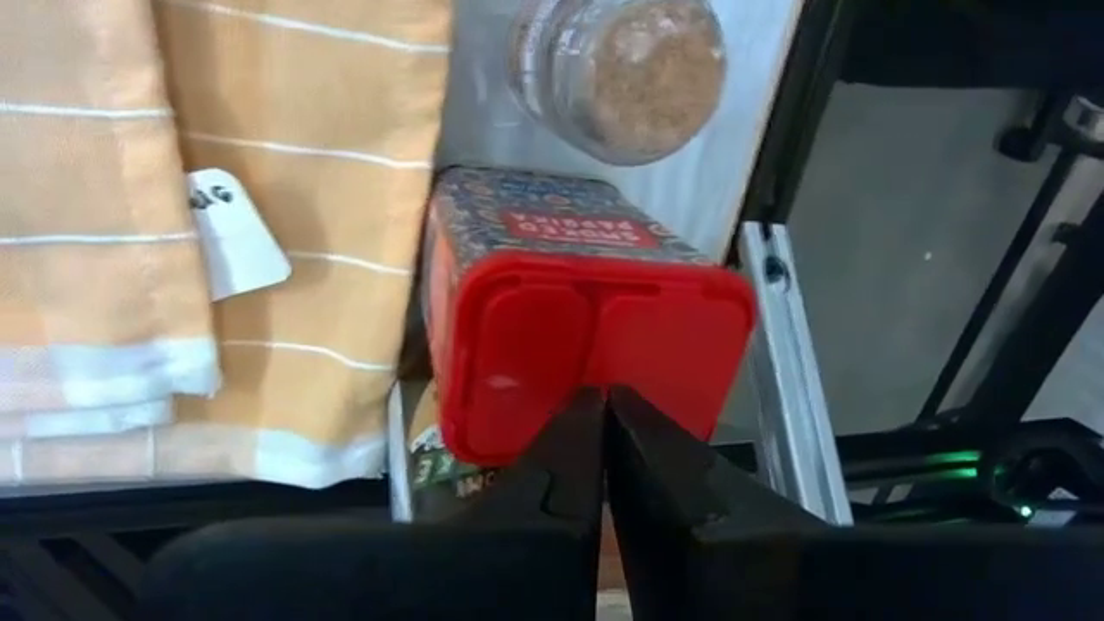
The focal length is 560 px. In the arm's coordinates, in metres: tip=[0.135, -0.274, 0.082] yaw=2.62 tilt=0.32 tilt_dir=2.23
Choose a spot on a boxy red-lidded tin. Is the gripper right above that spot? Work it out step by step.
Boxy red-lidded tin: pixel (578, 337)
Where the gripper would land: (513, 265)
Gap right in the picture ≈ -0.003 m
Gap up in the picture ≈ 0.012 m (as if seen from straight overhead; perspective puts the point's pixel below the landing spot)
Picture right, in the arm's axes = (cos(yaw), sin(yaw)) = (cos(2.62), sin(2.62)) = (-0.867, 0.498)
Picture up, in the arm's axes = (-sin(yaw), cos(yaw)) = (-0.498, -0.867)
Move = gap right · picture right + gap up · picture up = -0.003 · (-0.867, 0.498) + 0.012 · (-0.498, -0.867) = (-0.003, -0.012) m
New position = tip + move = (0.135, -0.274) + (-0.003, -0.012) = (0.132, -0.286) m
Length of the move = √((-0.003)² + (-0.012)²) = 0.012 m
Lined up (within 0.02 m)? 0.012 < 0.02, so yes
